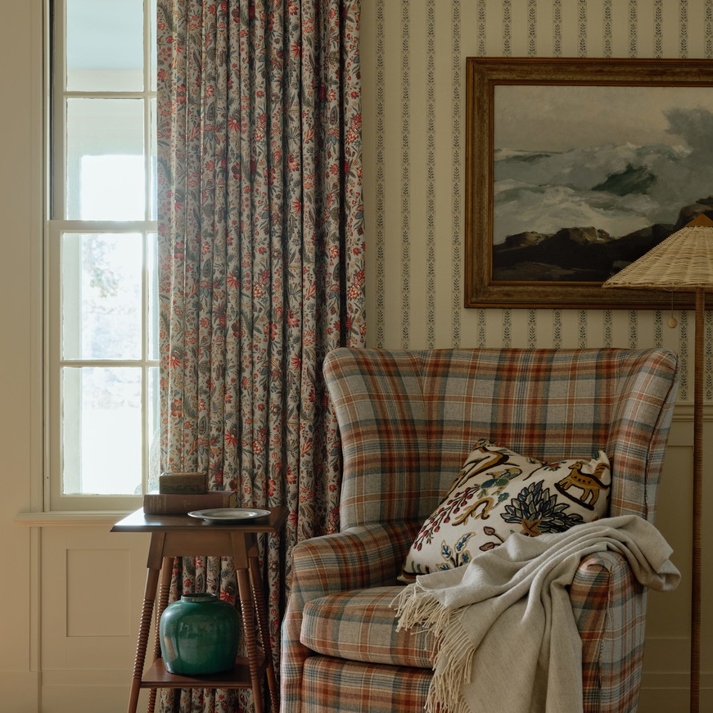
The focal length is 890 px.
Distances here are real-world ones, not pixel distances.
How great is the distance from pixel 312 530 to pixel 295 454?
237mm

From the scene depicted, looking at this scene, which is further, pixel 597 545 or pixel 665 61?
pixel 665 61

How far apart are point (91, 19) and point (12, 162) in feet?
1.80

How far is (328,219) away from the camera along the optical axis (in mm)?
2743

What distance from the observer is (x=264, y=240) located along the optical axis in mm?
2720

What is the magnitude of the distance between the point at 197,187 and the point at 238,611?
131 centimetres

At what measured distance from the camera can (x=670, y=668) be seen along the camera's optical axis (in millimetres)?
2821

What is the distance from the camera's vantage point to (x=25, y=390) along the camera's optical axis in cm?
280

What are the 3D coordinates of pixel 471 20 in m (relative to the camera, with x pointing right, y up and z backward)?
(0.37, 1.09, -2.88)

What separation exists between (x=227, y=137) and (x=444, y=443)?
1.15 m

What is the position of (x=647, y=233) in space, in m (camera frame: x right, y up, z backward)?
(0.94, 0.40, -2.88)

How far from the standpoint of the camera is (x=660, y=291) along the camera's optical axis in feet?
9.40

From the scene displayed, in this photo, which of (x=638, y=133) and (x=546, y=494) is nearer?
(x=546, y=494)

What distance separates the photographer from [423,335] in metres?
2.88

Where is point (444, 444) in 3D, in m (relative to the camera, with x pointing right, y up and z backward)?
(0.26, -0.26, -2.58)

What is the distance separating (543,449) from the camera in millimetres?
2504

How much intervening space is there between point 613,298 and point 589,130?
0.55m

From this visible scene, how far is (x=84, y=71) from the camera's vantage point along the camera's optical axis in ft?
9.53

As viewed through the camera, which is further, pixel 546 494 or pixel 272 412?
pixel 272 412

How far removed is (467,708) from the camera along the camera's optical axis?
1.86 m

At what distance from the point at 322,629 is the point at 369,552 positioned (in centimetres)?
33
